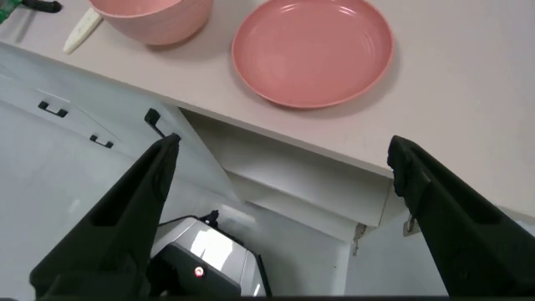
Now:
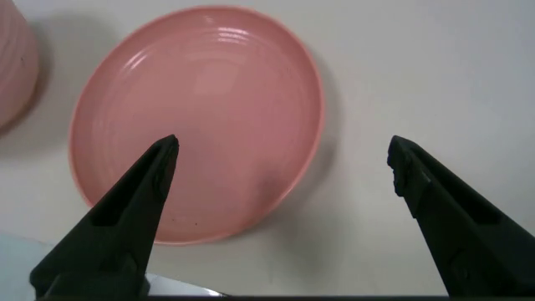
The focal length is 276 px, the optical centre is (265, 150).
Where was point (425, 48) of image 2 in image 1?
[463, 32]
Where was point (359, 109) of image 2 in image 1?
[413, 61]
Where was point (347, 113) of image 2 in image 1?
[405, 62]
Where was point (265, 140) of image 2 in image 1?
[349, 70]
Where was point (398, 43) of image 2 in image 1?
[446, 27]
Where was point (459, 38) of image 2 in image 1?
[488, 29]
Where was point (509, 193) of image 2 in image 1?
[502, 116]
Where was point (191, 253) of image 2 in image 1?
[295, 123]
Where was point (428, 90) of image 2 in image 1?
[461, 56]
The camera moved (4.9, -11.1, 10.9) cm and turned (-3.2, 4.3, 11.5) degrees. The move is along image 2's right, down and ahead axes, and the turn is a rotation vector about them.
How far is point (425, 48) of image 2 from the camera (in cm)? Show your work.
Same point in image 1: (463, 32)
Lens distortion: small
Corrected for the turn = (463, 32) rotated by (3.2, -4.3, -11.5) degrees = (411, -15)
Parallax in y = -15 - 48 = -63 px
Pixels from centre = -15 - 150 = -165 px
Depth = (focal length · move down - pixels from centre · move ahead) / parallax = (276 · (-11.1) - (-165) · 10.9) / (-63) = (-3063.6 - (-1798.5)) / (-63) = -1265.1 / (-63) = 20.1 cm
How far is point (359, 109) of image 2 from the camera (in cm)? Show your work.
Same point in image 1: (413, 61)
Lens distortion: small
Corrected for the turn = (413, 61) rotated by (3.2, -4.3, -11.5) degrees = (369, 22)
Parallax in y = 22 - 109 = -87 px
Pixels from centre = 22 - 150 = -128 px
Depth = (focal length · move down - pixels from centre · move ahead) / parallax = (276 · (-11.1) - (-128) · 10.9) / (-87) = (-3063.6 - (-1395.2)) / (-87) = -1668.4 / (-87) = 19.2 cm
